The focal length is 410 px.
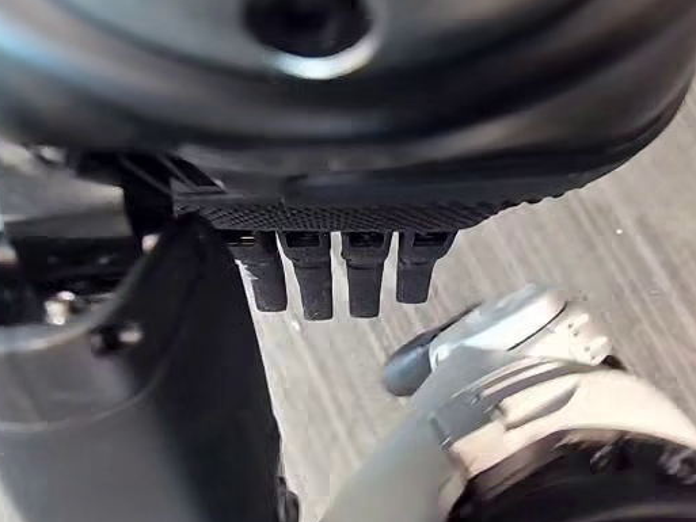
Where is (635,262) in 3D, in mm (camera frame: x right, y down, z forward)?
(388, 2, 549)

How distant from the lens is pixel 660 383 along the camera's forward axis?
539 millimetres

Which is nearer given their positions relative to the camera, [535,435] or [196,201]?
[196,201]

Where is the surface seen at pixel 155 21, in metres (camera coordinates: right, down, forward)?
(-0.022, -0.027, 0.048)

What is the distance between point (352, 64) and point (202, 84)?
19 mm

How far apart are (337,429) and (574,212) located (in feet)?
1.588

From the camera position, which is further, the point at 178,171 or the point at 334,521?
the point at 334,521

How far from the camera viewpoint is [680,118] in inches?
21.10

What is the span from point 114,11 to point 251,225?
46 millimetres

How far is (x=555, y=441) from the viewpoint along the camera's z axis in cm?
14.5

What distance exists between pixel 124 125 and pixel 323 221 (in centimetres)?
4.1

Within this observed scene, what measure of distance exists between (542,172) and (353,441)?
65.4cm

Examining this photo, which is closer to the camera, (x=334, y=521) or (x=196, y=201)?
(x=196, y=201)

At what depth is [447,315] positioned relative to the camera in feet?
1.989

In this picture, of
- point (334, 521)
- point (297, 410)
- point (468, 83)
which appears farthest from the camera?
point (297, 410)

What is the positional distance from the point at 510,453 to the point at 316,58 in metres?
0.146

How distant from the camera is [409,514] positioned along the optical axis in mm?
127

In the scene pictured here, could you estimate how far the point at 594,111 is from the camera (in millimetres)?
59

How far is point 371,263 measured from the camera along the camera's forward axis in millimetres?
141

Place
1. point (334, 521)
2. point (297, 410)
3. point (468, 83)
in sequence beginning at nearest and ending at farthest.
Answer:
point (468, 83)
point (334, 521)
point (297, 410)

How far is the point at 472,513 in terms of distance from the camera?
0.421ft

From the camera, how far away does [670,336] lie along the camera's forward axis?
0.538 meters

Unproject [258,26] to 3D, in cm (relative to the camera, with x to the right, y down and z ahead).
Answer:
(-1.1, -2.8, 4.9)
